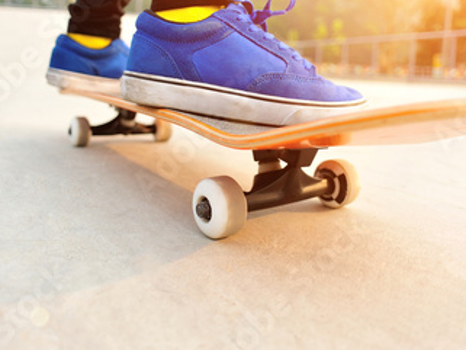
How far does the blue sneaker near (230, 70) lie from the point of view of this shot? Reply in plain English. 50.9 cm from the camera.
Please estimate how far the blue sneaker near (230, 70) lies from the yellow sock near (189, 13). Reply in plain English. It's about 9.5 cm.
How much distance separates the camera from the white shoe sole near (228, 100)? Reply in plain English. I'd estimate 50.8 cm.
